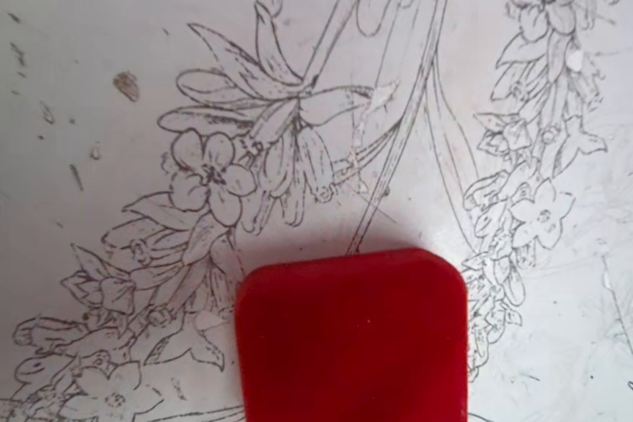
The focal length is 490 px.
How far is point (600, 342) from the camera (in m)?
0.17
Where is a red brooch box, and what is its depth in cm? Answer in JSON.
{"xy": [351, 369], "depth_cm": 12.0}
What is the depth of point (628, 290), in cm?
16.6
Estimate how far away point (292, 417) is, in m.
0.12
